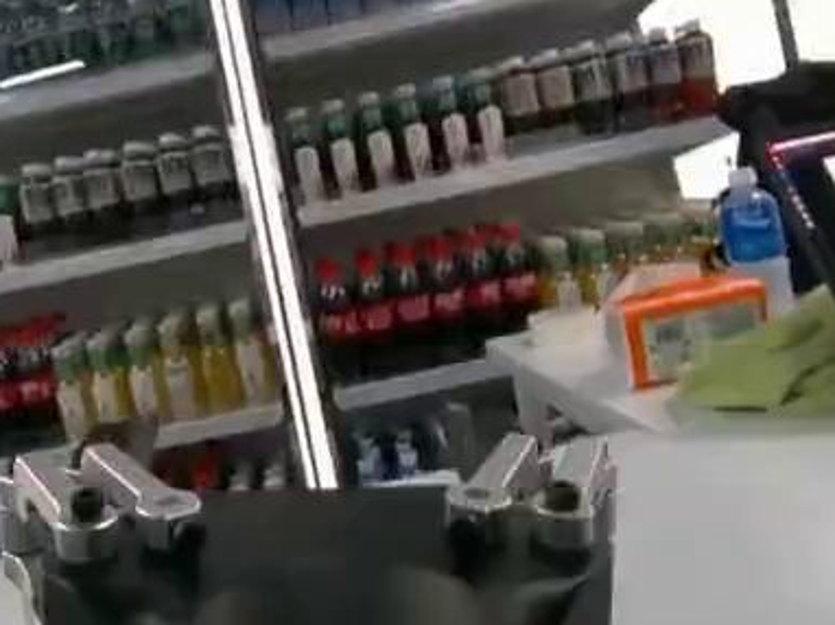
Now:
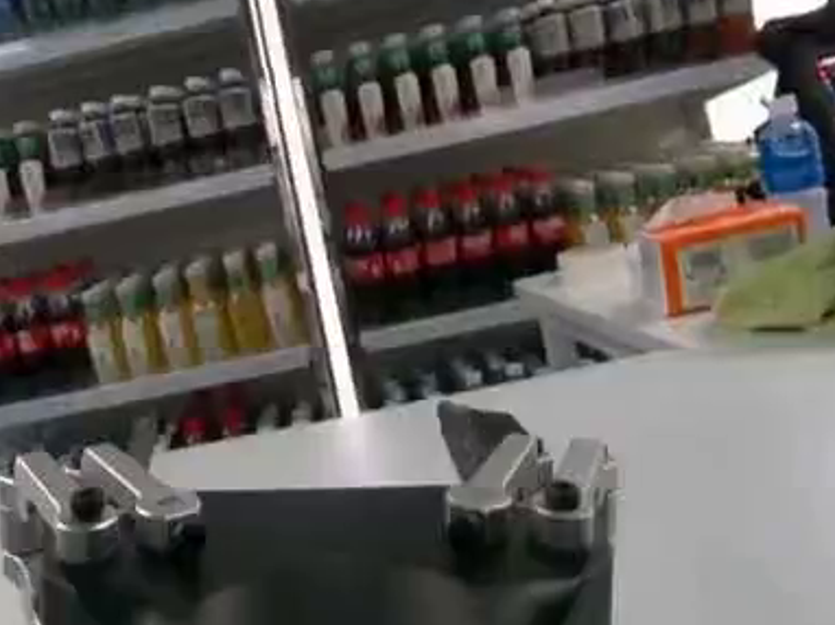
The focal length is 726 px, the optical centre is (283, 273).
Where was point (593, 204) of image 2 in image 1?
[565, 261]
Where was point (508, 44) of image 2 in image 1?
[479, 103]
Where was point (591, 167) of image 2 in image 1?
[562, 224]
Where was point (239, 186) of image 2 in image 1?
[212, 242]
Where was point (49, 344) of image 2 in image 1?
[17, 400]
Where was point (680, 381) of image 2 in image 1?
[642, 467]
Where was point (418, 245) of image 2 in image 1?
[391, 302]
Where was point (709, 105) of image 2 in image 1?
[677, 163]
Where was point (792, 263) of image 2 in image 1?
[752, 342]
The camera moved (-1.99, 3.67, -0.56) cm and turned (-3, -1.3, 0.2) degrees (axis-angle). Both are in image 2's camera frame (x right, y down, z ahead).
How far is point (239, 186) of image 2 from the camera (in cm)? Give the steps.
In image 1: (212, 242)
Lens distortion: small
Corrected for the turn = (212, 242) rotated by (3, 1.3, -0.2) degrees = (228, 204)
Shift in y = 204 − 186 = 18 px
Pixels from centre = 204 − 273 = -69 px
Depth = (focal length × move down − pixels from centre × move ahead) ÷ shift = (726 × 3.67 − (-69) × (-0.56)) ÷ 18 = (2664.42 − 38.64) ÷ 18 = 2625.78 ÷ 18 = 145.9 cm
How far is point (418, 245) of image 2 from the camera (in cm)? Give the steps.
In image 1: (391, 302)
Lens distortion: small
Corrected for the turn = (391, 302) rotated by (3, 1.3, -0.2) degrees = (408, 264)
Shift in y = 264 − 245 = 19 px
Pixels from centre = 264 − 273 = -9 px
Depth = (focal length × move down − pixels from centre × move ahead) ÷ shift = (726 × 3.67 − (-9) × (-0.56)) ÷ 19 = (2664.42 − 5.04) ÷ 19 = 2659.38 ÷ 19 = 140.0 cm
